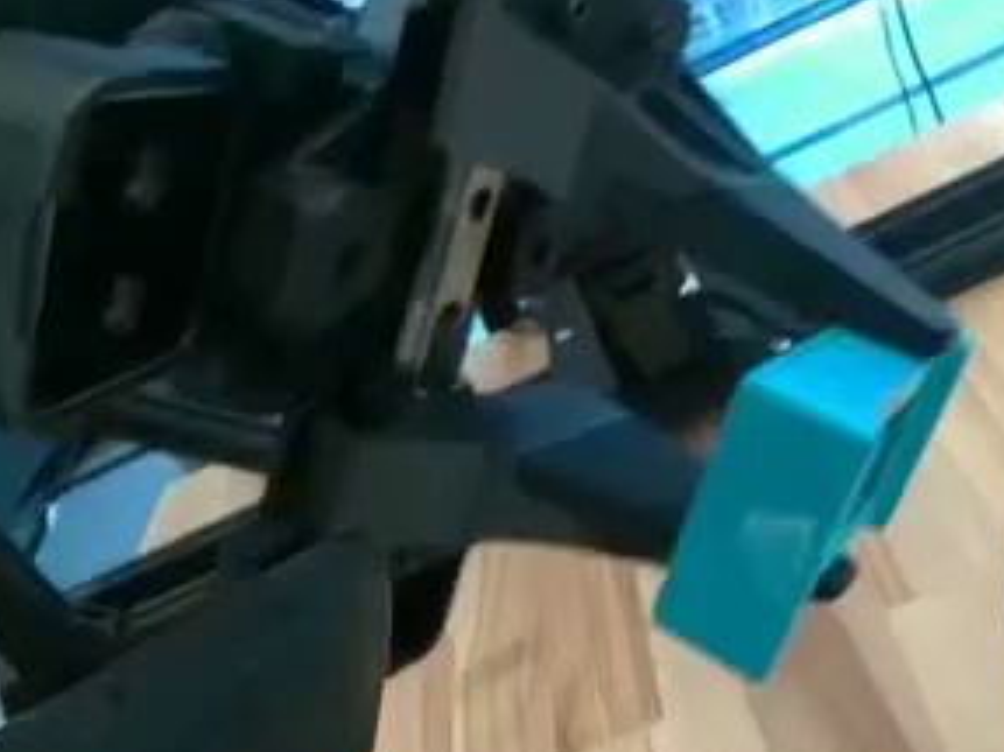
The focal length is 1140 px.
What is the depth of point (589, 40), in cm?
16.9
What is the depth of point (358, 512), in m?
0.18
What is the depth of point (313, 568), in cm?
9.2
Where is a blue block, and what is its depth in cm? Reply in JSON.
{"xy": [841, 407], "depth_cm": 12.5}
